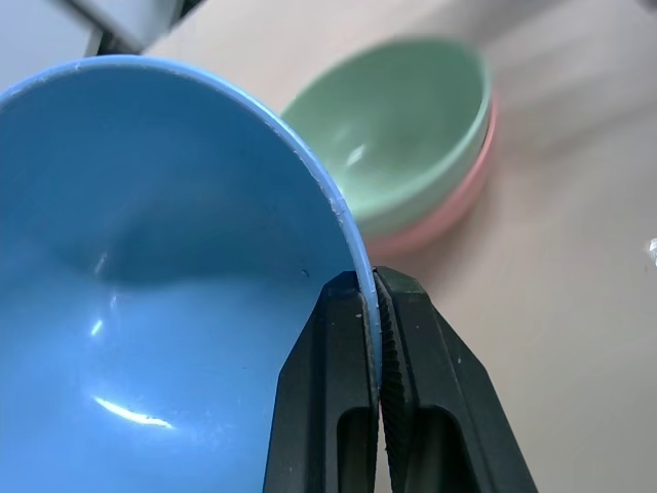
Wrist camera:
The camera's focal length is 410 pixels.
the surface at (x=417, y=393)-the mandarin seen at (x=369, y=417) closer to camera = not in the image
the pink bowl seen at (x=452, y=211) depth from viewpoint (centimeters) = 21
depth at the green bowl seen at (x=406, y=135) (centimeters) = 27
